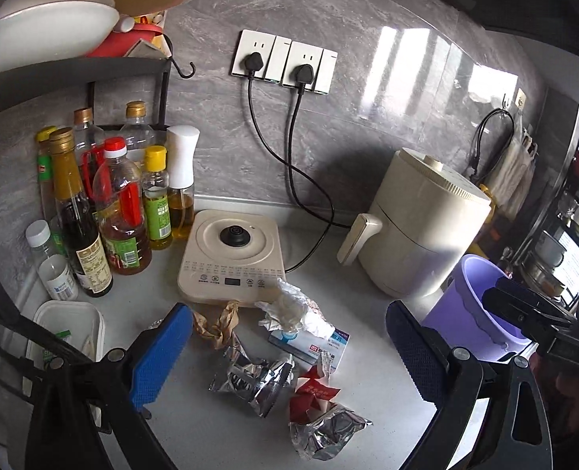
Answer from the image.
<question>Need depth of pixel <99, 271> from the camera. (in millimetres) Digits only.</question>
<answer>273</answer>
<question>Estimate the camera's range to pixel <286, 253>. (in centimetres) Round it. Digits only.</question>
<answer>49</answer>
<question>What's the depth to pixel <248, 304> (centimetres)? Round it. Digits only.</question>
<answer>35</answer>
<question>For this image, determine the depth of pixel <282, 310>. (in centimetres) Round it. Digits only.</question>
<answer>33</answer>
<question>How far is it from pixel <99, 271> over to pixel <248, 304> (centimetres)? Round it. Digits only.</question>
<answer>23</answer>
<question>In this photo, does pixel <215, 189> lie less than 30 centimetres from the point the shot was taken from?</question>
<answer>no</answer>
